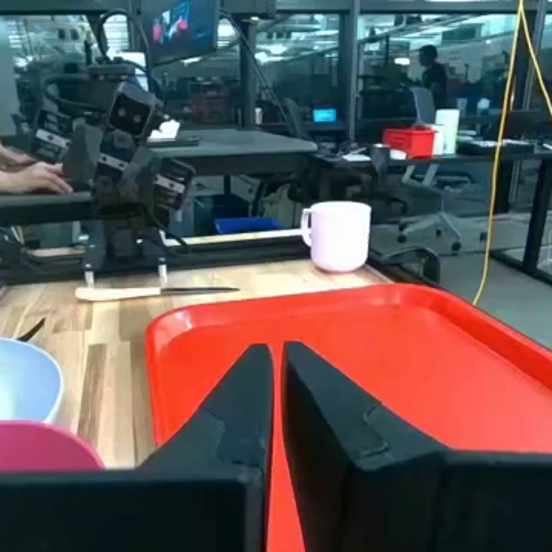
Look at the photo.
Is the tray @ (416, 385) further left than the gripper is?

nope

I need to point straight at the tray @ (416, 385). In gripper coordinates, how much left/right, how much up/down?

157mm right, 188mm down

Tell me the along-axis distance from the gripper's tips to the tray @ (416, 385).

283mm

